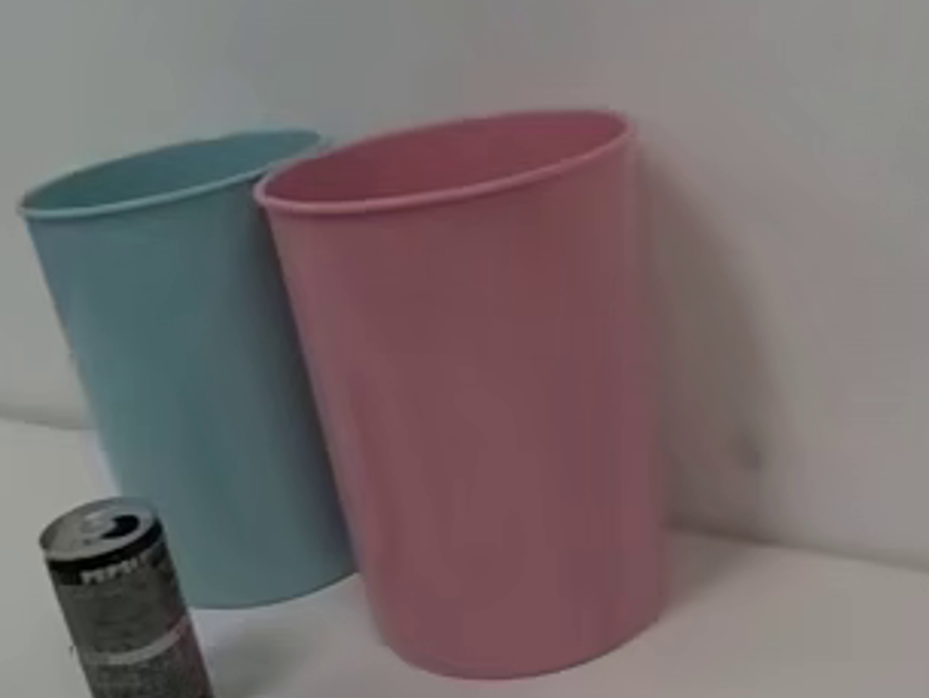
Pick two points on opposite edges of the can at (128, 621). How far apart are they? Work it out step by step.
Actual size ≈ 5.1 cm
Edge pixels: (70, 641), (183, 604)
Size in pixels = √((183 − 70)² + (641 − 604)²) = 119 px
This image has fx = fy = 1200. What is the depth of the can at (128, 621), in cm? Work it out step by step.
Distance = focal length × actual size / size in pixels = 1200 × 5.1 / 119 = 51.4 cm
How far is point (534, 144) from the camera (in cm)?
55.8
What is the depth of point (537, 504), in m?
0.50
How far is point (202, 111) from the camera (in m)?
0.71
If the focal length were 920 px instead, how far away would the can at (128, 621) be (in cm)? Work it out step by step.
Distance = focal length × actual size / size in pixels = 920 × 5.1 / 119 = 39.4 cm
